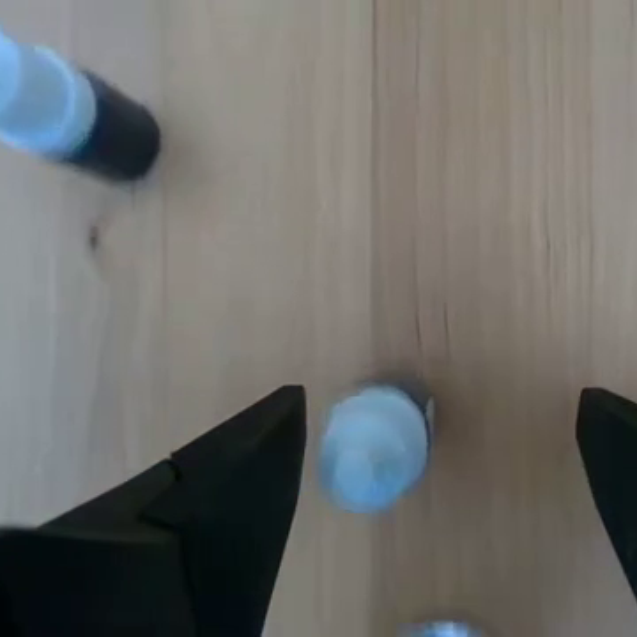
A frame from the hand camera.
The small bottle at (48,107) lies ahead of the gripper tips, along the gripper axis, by 0.9 cm.
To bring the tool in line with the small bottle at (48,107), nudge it left.
